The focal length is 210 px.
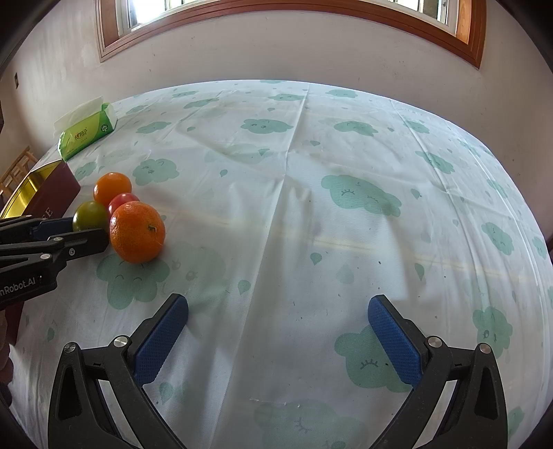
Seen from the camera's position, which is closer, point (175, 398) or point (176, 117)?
point (175, 398)

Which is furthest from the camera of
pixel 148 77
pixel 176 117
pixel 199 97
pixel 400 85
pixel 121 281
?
pixel 148 77

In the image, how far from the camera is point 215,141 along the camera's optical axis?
218 millimetres

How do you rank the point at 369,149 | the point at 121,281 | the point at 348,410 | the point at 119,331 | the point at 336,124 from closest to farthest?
the point at 348,410
the point at 119,331
the point at 121,281
the point at 369,149
the point at 336,124

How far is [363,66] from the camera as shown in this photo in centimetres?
46.2

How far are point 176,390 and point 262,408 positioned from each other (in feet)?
0.151

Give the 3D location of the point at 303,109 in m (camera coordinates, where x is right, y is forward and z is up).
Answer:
(0.040, 0.278, 0.187)

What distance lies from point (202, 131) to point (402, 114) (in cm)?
36.2

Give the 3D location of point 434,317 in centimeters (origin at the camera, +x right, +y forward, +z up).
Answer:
(10.2, 10.2, -5.4)

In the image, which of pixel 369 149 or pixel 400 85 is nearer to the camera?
pixel 369 149

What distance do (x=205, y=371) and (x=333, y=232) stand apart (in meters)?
0.116

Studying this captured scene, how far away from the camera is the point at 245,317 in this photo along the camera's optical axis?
108 mm

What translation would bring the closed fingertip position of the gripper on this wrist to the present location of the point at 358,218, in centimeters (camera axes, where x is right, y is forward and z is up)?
(5.9, 2.0, 4.8)

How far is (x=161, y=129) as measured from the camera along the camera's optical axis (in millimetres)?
254

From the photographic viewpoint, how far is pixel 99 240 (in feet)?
0.396

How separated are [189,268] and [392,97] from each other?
0.743m

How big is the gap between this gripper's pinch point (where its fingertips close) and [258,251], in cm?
2.9

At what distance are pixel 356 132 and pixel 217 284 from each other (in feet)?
0.792

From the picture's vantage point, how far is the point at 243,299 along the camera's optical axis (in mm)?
114

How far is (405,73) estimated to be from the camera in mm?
432

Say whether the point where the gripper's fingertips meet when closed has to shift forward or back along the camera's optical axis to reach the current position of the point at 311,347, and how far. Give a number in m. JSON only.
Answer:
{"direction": "back", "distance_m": 0.031}

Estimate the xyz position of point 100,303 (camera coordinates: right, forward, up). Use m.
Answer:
(-0.125, 0.106, -0.049)

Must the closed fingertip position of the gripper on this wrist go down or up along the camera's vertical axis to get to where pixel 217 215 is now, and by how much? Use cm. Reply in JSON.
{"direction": "up", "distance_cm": 5.0}

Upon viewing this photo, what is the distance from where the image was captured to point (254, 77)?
1.860 feet

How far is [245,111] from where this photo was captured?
0.892 ft

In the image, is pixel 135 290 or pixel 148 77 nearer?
pixel 135 290

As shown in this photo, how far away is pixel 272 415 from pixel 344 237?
0.118 m
